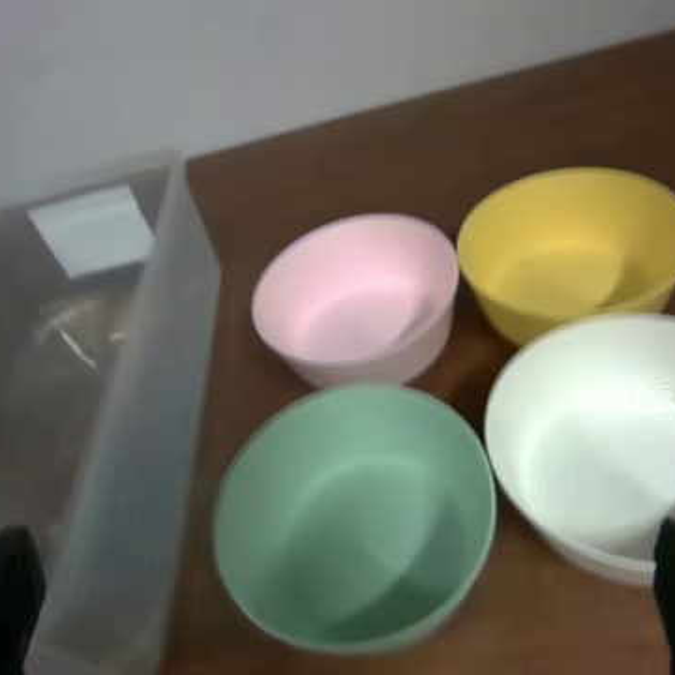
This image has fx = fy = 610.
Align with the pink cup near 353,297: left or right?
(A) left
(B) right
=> B
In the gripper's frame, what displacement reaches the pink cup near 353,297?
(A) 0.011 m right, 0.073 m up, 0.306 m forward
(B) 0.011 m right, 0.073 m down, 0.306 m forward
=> B
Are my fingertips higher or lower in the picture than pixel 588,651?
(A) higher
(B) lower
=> A
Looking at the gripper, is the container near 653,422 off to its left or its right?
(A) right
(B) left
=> A
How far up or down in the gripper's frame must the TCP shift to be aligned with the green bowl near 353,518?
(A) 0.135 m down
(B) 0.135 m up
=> A
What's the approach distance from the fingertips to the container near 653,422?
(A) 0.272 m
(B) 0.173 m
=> B
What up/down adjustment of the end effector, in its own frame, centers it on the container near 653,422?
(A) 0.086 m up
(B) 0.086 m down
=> B
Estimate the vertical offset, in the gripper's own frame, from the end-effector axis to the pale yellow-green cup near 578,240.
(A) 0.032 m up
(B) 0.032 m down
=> B
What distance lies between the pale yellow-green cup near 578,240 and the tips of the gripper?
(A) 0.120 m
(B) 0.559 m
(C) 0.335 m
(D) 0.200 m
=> C
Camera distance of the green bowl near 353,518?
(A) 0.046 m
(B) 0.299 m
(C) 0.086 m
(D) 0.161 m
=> B
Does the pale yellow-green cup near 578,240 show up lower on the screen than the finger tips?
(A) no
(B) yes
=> A
